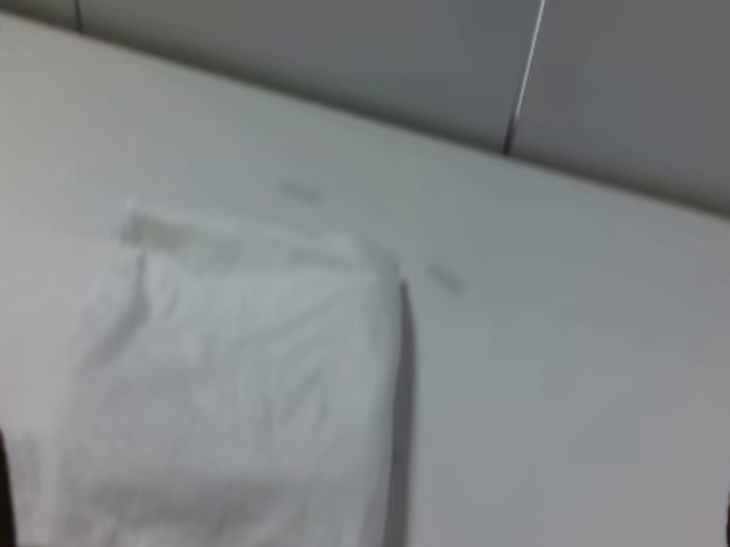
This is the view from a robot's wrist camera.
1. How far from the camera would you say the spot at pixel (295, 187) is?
66.7 centimetres
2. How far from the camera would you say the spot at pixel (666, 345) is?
58.2 centimetres
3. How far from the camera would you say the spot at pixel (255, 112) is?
74.1 centimetres
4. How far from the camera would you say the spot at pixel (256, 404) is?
47.6 centimetres
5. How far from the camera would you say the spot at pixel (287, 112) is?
74.6 centimetres
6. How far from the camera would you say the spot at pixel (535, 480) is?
48.5 centimetres
